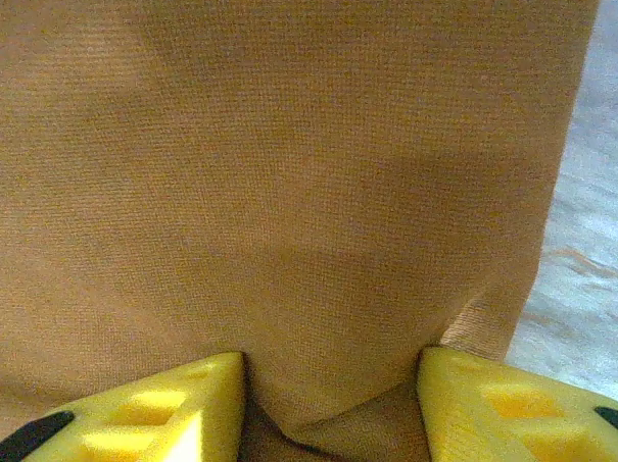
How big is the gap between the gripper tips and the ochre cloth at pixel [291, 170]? 4.9 cm
